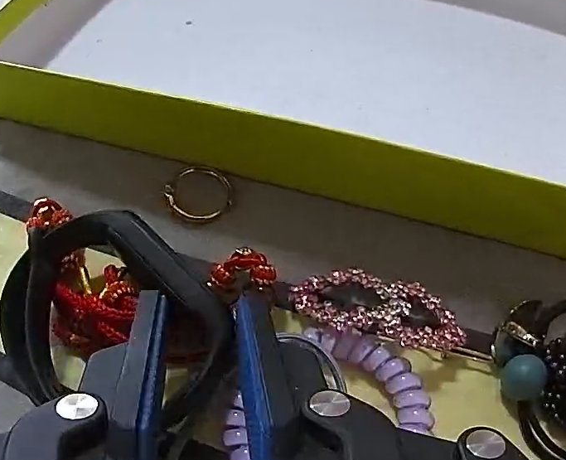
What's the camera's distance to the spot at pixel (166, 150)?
about 16.9 cm
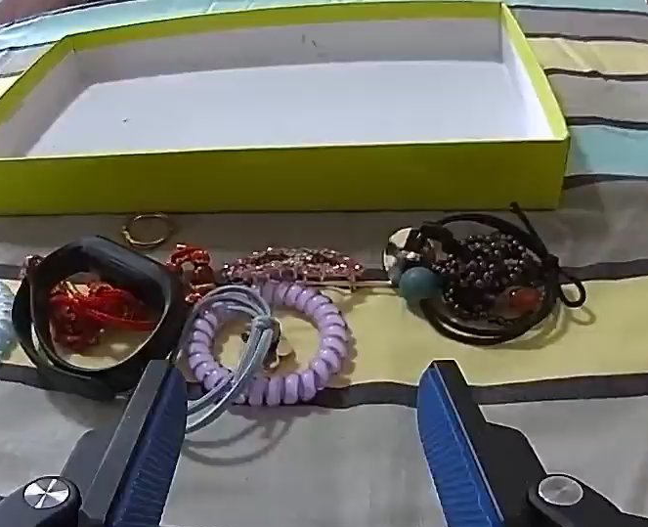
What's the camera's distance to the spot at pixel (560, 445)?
about 16.2 cm
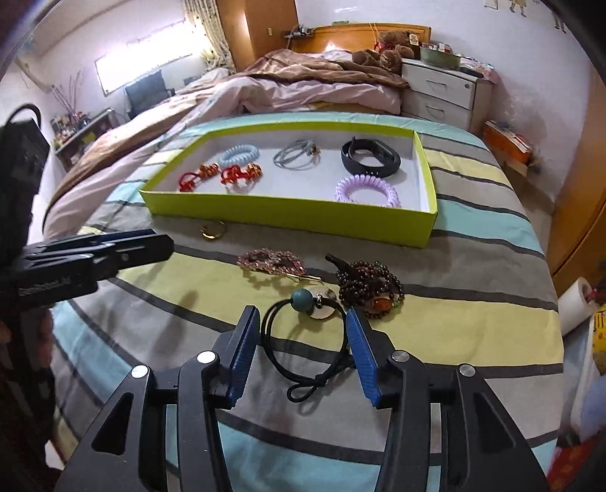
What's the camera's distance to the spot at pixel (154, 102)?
about 172.8 cm
